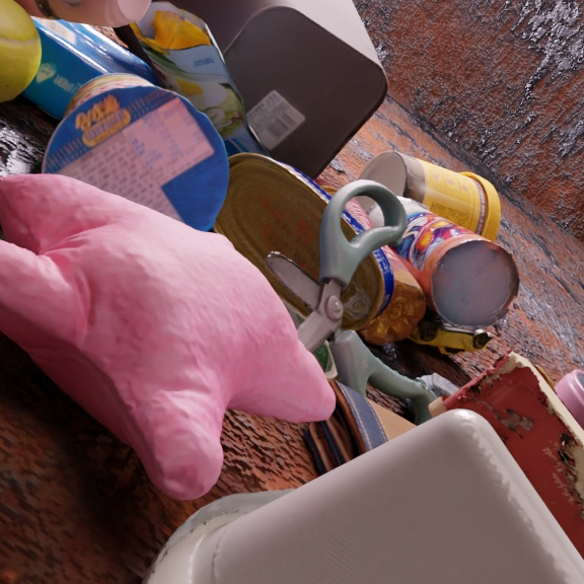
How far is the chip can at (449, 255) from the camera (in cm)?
77.3
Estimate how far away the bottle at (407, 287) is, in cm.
73.7
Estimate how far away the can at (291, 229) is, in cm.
64.0
